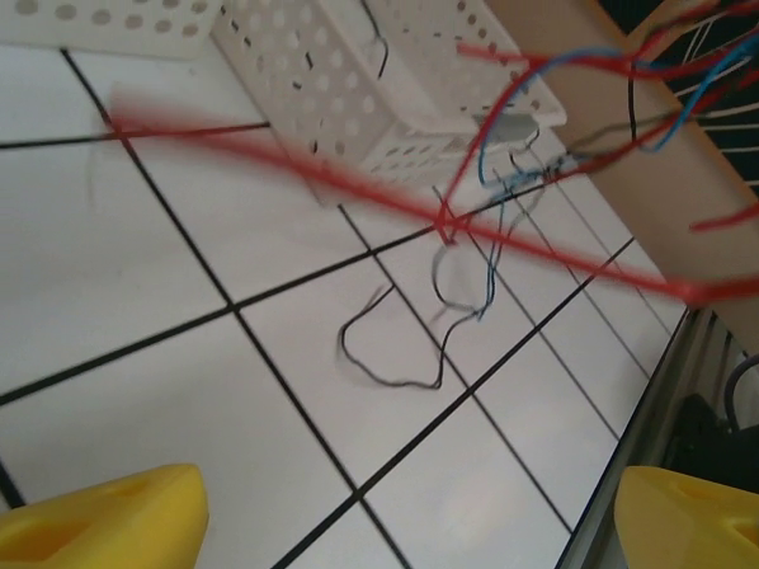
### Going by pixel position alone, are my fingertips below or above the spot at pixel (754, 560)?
above

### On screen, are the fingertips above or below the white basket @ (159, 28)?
below

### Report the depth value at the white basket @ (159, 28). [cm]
25.5 cm

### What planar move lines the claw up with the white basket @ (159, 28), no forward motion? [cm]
left: 12.8 cm and up: 8.7 cm

